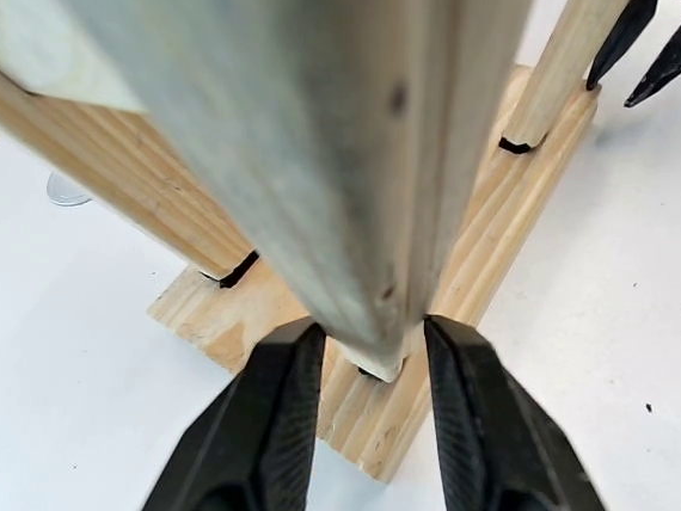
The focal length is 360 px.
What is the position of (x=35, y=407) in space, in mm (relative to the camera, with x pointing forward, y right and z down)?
(191, -157, 79)

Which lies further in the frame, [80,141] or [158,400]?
[158,400]

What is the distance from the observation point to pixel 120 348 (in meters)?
0.200

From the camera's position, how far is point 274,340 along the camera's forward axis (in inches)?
2.96

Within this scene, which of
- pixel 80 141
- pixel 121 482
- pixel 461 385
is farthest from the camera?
pixel 121 482

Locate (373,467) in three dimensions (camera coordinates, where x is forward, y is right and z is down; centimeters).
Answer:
(12.1, 1.2, 7.5)

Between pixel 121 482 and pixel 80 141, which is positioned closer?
pixel 80 141

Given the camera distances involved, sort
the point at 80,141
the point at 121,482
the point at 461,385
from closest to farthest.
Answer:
the point at 461,385, the point at 80,141, the point at 121,482

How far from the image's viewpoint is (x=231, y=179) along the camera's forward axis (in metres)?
0.051

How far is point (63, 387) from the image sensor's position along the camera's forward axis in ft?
0.634

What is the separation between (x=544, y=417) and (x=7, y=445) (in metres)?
0.246

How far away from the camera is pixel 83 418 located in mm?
182

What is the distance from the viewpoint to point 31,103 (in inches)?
4.23

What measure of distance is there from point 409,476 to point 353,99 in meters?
0.148

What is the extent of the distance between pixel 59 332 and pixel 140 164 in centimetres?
13.5

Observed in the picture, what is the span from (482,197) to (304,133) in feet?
0.541

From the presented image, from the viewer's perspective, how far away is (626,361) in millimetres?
145

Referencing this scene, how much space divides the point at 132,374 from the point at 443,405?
17.7 cm

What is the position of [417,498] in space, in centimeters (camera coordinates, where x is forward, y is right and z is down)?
(13.4, 3.0, 9.6)

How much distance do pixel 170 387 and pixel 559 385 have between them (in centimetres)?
18.3

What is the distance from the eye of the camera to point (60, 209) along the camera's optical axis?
10.53 inches

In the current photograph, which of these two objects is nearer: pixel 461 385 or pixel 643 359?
pixel 461 385

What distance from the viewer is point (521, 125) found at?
7.27 inches
